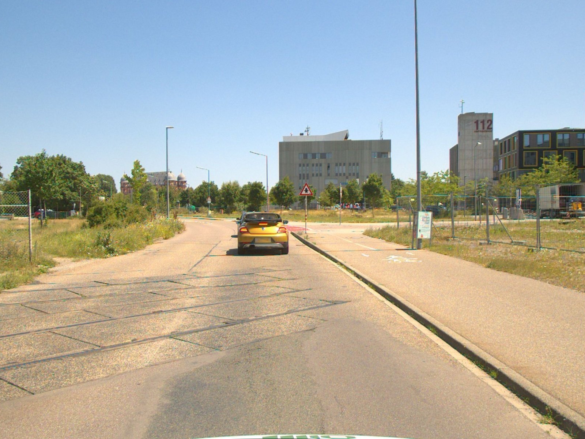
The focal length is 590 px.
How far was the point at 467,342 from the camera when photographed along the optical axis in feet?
21.6

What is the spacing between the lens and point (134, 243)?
2401 centimetres

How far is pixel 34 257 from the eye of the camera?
1630cm

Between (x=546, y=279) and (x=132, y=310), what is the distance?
7853 mm

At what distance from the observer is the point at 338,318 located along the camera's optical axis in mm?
8562

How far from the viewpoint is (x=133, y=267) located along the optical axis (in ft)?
54.0

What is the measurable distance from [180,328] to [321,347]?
2.06 metres

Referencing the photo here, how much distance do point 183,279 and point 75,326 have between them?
5295mm

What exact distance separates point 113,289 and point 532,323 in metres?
7.62

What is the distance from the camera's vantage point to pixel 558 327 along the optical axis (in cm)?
726

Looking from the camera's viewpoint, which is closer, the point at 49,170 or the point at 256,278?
the point at 256,278

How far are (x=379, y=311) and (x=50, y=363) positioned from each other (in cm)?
481

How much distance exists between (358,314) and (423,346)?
2136 millimetres

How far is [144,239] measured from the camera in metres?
28.0

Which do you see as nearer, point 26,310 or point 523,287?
point 26,310

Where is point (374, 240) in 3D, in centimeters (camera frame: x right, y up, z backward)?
(369, -90, -2654)

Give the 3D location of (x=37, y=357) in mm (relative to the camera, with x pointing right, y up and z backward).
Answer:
(-2736, -1414, -6274)

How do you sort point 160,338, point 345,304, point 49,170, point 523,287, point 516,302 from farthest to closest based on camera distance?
1. point 49,170
2. point 523,287
3. point 345,304
4. point 516,302
5. point 160,338

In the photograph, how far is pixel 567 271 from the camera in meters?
12.8

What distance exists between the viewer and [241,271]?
1525 cm

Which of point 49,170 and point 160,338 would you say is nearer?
point 160,338

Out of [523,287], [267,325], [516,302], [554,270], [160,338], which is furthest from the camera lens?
[554,270]

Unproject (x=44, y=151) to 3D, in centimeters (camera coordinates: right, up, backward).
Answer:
(-1763, 463, -4159)
